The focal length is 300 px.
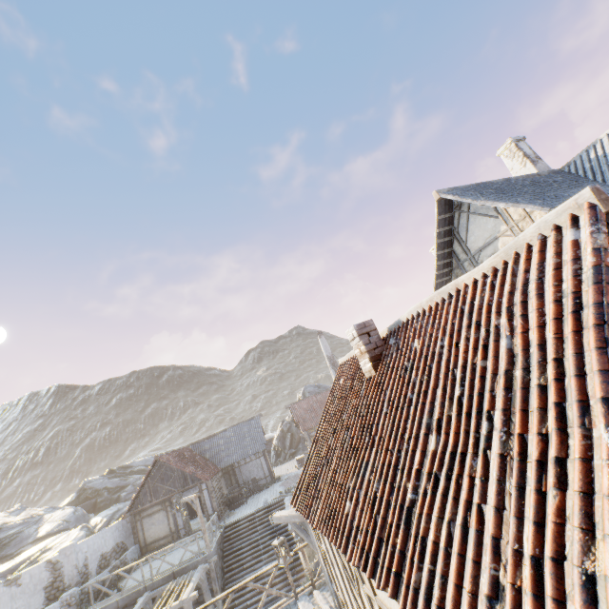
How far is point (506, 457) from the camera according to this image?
281 cm

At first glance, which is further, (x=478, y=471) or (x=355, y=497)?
(x=355, y=497)

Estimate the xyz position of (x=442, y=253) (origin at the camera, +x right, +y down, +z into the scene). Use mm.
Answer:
(5243, -1928, 11531)

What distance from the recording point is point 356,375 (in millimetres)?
7969

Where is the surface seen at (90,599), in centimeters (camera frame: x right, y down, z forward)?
(-1172, 1621, 1670)

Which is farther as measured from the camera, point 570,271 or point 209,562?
point 209,562

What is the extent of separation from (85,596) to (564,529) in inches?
962

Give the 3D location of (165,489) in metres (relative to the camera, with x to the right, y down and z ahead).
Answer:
(-10.27, 13.64, 22.44)

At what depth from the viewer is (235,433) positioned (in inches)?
1185

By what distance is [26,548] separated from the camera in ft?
81.8

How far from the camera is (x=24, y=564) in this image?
21.1m

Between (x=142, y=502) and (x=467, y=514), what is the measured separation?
86.5ft

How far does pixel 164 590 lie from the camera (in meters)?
15.4

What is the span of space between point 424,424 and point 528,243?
2.72 metres

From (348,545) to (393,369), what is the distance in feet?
9.70

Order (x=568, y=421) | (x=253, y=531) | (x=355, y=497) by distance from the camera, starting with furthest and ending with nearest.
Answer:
(x=253, y=531) → (x=355, y=497) → (x=568, y=421)

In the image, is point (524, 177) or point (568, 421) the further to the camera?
point (524, 177)

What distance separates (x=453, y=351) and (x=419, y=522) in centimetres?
215

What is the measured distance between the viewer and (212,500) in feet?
74.4

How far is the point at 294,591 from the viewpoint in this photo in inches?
368

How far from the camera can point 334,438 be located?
7.32 m

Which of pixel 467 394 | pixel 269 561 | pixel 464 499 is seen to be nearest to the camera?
pixel 464 499

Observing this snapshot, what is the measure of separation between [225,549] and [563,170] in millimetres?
27193
